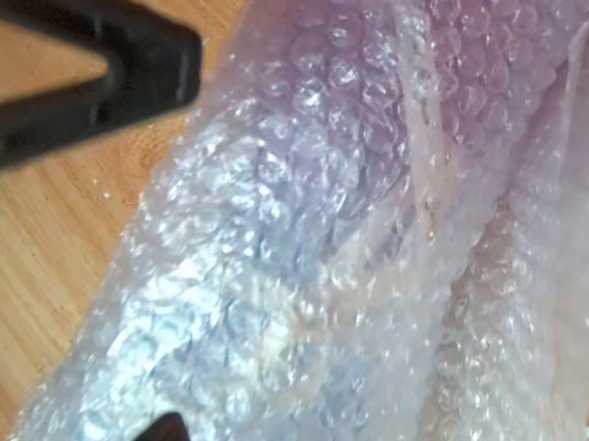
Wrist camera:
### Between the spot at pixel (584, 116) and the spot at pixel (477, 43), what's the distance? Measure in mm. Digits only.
41

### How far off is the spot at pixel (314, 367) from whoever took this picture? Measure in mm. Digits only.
159

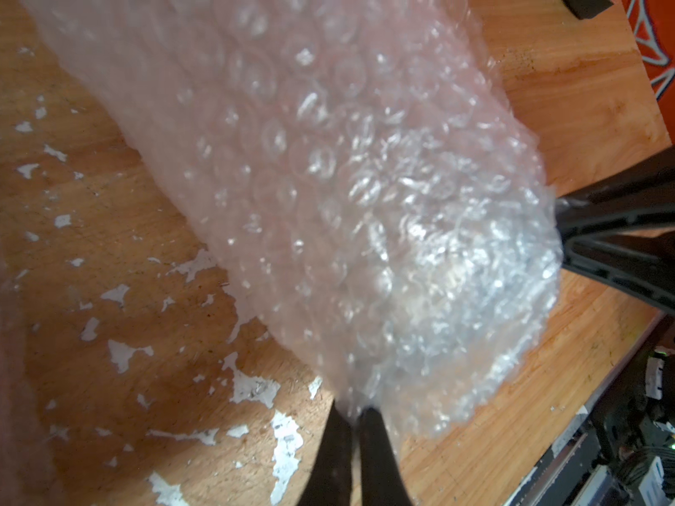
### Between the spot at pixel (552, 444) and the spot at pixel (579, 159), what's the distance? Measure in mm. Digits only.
237

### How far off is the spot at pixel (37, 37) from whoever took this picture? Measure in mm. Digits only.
127

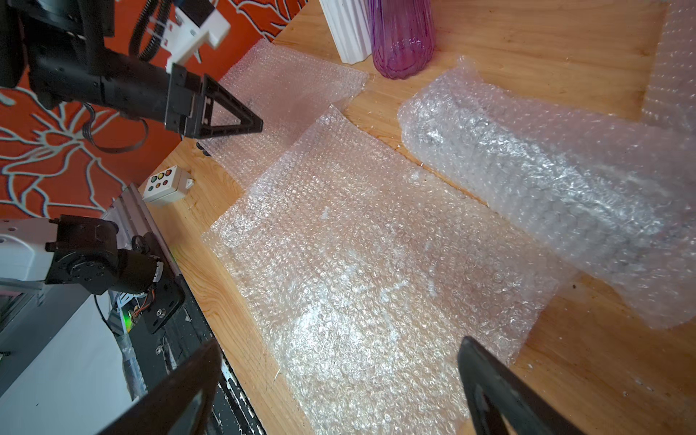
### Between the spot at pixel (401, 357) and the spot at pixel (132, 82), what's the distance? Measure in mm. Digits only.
392

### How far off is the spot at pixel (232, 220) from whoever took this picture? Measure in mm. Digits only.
435

